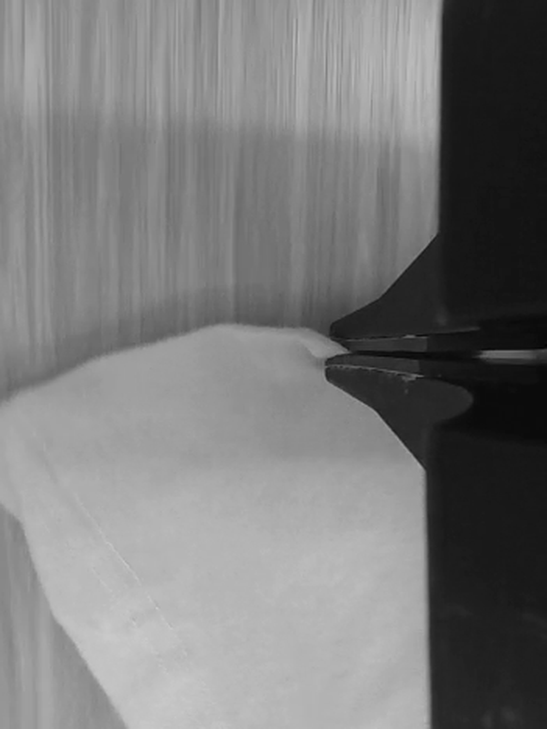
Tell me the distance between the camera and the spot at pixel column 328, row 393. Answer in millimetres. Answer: 149 millimeters
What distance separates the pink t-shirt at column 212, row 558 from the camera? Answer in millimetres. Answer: 153 millimeters
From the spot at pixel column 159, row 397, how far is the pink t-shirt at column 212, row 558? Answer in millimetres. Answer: 42 millimeters
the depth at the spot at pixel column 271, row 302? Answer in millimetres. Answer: 149 millimeters
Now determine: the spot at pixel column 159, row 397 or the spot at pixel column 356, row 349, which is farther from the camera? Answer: The spot at pixel column 159, row 397
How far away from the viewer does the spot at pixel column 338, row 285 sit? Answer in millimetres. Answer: 149 millimeters
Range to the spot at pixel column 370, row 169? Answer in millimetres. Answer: 144 millimeters
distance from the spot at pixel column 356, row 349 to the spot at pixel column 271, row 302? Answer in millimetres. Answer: 32 millimeters
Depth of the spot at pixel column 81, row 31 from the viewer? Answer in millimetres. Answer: 137 millimeters
